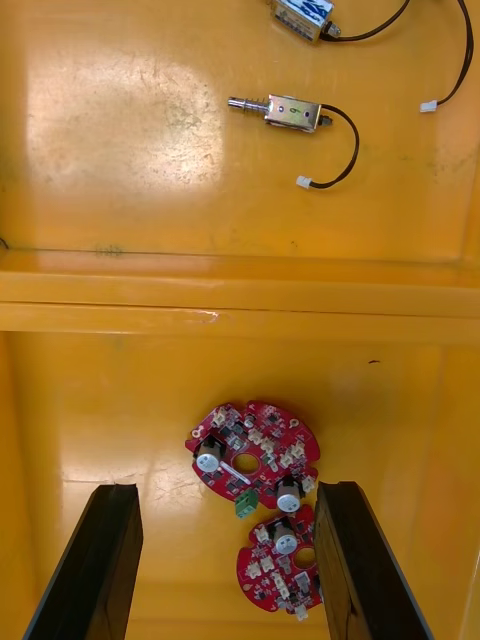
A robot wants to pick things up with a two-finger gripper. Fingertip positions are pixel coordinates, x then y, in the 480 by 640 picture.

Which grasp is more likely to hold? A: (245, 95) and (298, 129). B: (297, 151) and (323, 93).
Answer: B

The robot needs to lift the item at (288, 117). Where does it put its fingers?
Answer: [[264, 144], [280, 79]]

